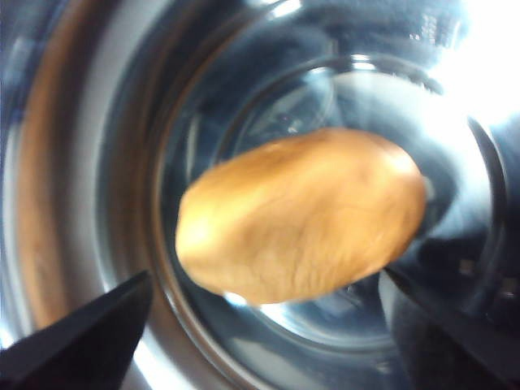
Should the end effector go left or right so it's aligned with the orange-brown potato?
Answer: Right
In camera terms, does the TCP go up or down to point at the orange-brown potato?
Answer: Up
